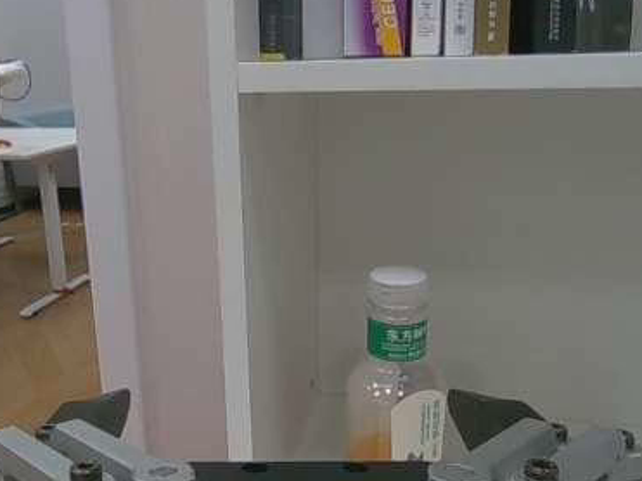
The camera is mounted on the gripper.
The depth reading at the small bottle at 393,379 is 43.5 centimetres.
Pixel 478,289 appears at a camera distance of 62.3 centimetres.
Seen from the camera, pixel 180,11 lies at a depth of 61.0 centimetres.
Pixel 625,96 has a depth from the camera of 55.9 centimetres.
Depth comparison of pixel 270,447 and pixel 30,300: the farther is pixel 30,300.
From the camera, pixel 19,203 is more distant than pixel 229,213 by 414.9 centimetres.
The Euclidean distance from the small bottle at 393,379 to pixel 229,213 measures 14.7 centimetres.
